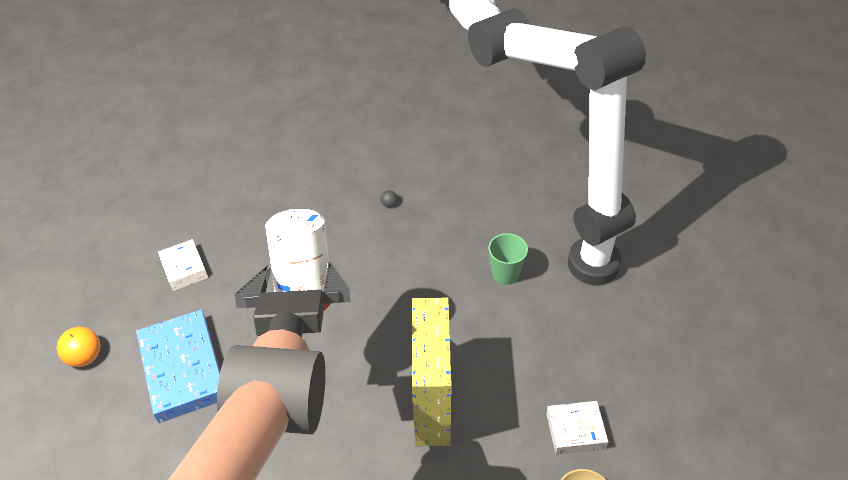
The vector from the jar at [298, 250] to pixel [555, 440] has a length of 2ft.
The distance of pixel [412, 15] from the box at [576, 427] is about 4ft.
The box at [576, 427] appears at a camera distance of 4ft.
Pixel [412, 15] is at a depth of 7ft.
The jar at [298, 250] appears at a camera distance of 4ft.
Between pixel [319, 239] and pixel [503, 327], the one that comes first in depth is pixel [319, 239].
